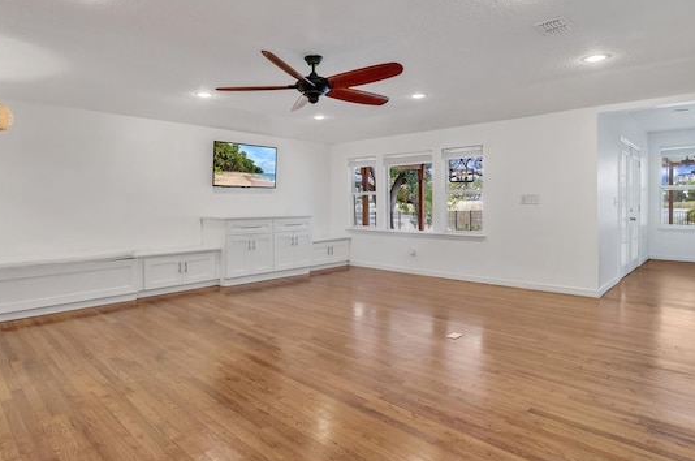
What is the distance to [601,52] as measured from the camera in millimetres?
3717

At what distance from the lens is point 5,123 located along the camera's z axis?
11.8ft

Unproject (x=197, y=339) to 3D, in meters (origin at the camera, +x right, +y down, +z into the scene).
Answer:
(-1.42, 1.02, 3.95)

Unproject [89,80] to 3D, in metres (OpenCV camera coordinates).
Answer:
(-2.63, -1.53, 4.24)

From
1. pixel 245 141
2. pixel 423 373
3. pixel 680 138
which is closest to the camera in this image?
pixel 423 373

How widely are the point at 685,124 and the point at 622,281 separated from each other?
11.2 ft

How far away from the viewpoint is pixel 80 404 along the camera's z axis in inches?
104

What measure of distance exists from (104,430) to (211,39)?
110 inches

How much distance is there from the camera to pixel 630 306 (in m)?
5.14

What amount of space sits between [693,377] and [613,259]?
3632mm

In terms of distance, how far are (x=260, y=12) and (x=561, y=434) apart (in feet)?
10.3

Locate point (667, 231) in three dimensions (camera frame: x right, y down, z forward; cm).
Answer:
(648, 1, 886)

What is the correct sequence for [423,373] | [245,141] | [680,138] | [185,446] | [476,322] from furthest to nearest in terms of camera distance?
[680,138] → [245,141] → [476,322] → [423,373] → [185,446]

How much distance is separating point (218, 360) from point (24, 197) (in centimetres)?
350

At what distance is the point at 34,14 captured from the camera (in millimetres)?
2805

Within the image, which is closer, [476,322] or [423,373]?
[423,373]

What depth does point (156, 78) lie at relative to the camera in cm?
427

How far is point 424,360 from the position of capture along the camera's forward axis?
3.44 m

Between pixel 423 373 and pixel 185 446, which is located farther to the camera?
pixel 423 373

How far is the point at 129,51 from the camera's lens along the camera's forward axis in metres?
3.52

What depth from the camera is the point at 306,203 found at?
8.32 meters

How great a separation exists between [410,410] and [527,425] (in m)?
0.65

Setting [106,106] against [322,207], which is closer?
[106,106]
